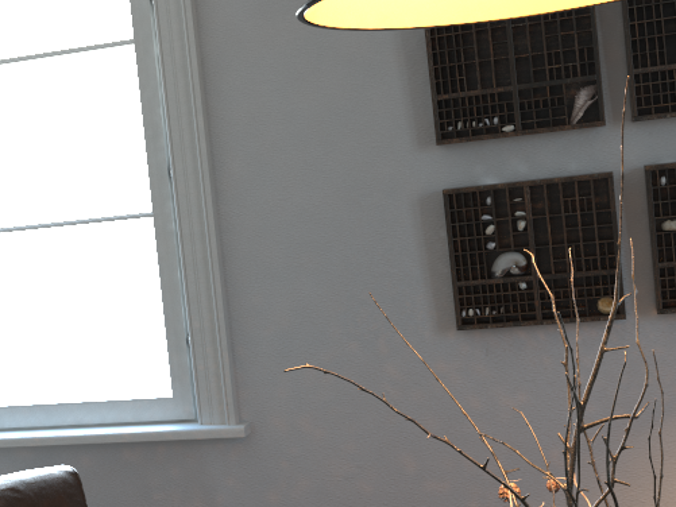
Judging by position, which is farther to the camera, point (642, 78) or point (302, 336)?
point (302, 336)

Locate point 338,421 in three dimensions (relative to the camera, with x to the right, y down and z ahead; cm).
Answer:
(0, 52, 370)

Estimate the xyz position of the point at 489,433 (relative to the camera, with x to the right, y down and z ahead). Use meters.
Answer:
(0.44, 0.53, 3.61)

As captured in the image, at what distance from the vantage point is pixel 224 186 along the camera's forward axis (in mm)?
3719

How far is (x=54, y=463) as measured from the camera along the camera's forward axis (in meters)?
3.90

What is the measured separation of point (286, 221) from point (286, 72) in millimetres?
456

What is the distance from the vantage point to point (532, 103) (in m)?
3.46

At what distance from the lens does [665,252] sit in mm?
3461

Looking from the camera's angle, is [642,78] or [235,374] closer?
[642,78]

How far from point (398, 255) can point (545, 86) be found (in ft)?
2.11

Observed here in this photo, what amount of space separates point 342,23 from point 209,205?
222cm

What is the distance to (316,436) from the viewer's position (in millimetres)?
3715

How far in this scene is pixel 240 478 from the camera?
149 inches

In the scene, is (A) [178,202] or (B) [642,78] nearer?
(B) [642,78]

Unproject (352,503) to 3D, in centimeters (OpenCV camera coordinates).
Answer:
(4, 77, 371)

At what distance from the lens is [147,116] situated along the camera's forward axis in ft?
12.4

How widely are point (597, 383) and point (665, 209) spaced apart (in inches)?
20.9

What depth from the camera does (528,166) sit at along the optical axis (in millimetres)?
3534

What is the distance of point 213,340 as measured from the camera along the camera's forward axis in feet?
12.3

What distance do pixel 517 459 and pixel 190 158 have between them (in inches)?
52.7

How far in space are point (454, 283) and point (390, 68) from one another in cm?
67
